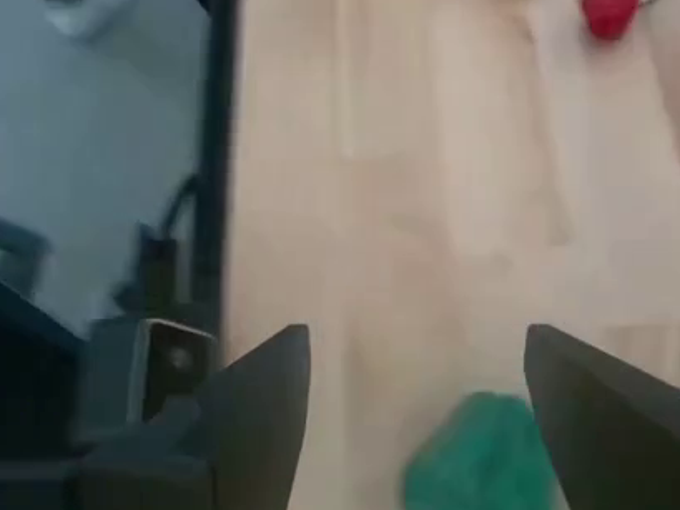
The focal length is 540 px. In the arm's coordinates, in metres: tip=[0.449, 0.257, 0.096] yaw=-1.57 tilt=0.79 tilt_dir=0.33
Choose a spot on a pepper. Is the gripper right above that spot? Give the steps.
Pepper: pixel (479, 470)
Where the gripper would land: (480, 388)
Gap right in the image ≈ 0.000 m
Gap up in the image ≈ -0.025 m
Image right, in the arm's axes = (cos(yaw), sin(yaw)) = (cos(-1.57), sin(-1.57)) = (0.001, -1.000)
Image up, in the arm's axes = (-sin(yaw), cos(yaw)) = (1.000, 0.001)
Move = gap right × image right + gap up × image up = 0.000 × (0.001, -1.000) + (-0.025) × (1.000, 0.001) = (-0.025, 0.000) m
Target = tip + move = (0.449, 0.257) + (-0.025, 0.000) = (0.424, 0.257) m
Length of the move = √((-0.025)² + 0.000²) = 0.025 m
Lined up (within 0.02 m)? 0.025 ≥ 0.02, so no
